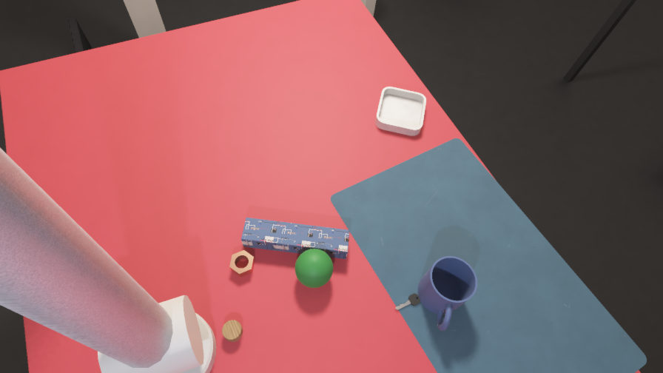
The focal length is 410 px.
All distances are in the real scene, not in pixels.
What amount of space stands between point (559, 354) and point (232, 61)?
2.989 feet

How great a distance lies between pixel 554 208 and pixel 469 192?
1.317 metres

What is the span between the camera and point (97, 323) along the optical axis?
0.368 meters

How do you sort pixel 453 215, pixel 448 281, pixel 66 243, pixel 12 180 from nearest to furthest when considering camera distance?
pixel 12 180 < pixel 66 243 < pixel 448 281 < pixel 453 215

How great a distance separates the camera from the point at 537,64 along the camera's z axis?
240.3 cm

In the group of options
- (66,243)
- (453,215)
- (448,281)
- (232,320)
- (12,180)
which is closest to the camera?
(12,180)

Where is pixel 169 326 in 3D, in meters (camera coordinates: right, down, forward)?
(-0.205, 0.177, 0.514)

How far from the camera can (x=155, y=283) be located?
71.2cm

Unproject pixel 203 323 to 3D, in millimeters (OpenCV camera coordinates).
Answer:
(-204, 219, 650)

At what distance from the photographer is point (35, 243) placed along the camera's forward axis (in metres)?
0.266

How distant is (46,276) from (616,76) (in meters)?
2.907

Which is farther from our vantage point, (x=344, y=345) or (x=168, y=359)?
(x=344, y=345)

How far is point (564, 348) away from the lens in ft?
2.296

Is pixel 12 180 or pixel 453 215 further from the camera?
pixel 453 215

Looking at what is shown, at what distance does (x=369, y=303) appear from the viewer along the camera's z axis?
2.356 ft

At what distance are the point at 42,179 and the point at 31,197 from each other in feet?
2.146

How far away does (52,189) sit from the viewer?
788 millimetres

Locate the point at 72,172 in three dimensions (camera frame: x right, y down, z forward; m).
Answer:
(-0.514, -0.027, 0.810)

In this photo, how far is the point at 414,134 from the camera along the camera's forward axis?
0.906m

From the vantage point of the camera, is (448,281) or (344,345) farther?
(448,281)

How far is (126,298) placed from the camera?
1.296 ft

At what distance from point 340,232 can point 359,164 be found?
7.21 inches

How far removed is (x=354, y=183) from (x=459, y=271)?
0.877 ft
